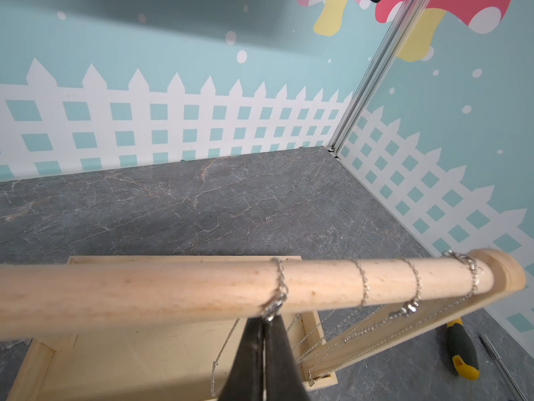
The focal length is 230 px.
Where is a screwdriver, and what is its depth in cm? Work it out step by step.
Position in the image: (462, 351)
Opposite edges: (449, 356), (473, 346)
Size in the image = √((473 − 449)² + (356 − 346)²) = 26 px
Physical size ≈ 3.7 cm
Distance = focal length × physical size ÷ size in the image = 230 × 3.7 ÷ 26 = 32.7 cm
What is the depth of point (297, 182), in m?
0.55
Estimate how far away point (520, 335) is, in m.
0.47
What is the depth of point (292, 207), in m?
0.48
